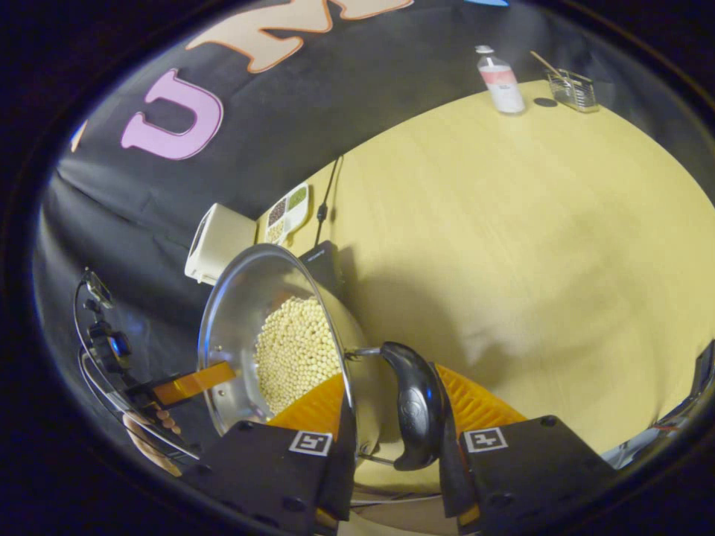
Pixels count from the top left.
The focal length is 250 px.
sensor-to-spot at (x=550, y=349) distance (centimeters) ... 17.4
camera range to the spot at (x=342, y=323) (centimeters) ... 13.4
depth at the spot at (x=232, y=292) (centimeters) ... 25.9
depth reading for the spot at (x=350, y=224) (centimeters) ... 43.2
the spot at (x=373, y=173)-the spot at (x=553, y=234) closer to camera ... spot at (x=553, y=234)
the spot at (x=265, y=269) range from camera (centimeters) ... 23.5
